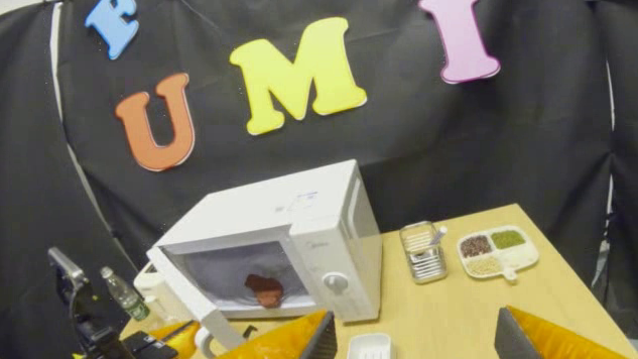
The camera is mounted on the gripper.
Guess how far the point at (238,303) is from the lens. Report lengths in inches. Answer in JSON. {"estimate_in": 26.7}
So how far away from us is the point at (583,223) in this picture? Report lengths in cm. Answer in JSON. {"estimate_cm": 83.6}
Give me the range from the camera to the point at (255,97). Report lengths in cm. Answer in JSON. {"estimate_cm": 93.1}
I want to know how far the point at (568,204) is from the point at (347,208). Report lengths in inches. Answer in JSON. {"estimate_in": 31.3}
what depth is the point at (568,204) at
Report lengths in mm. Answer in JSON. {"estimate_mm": 815}
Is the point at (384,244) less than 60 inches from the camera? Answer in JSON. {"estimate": true}
